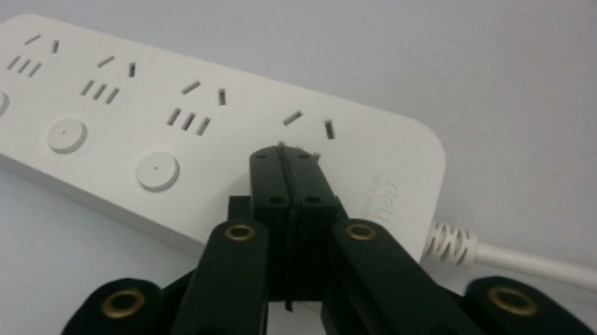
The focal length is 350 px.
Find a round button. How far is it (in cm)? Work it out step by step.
Pixel: (157, 167)
Endpoints: (136, 172), (178, 172)
Apparent size = 178 - 136 = 42 px
Actual size ≈ 1.5 cm
Distance from the camera = focal length × actual size / apparent size = 350 × 1.5 / 42 = 12.5 cm
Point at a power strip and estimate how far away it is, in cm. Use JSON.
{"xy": [131, 125], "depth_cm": 13.5}
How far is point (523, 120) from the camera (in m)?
0.15
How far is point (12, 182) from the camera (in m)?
0.17
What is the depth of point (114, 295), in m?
0.06
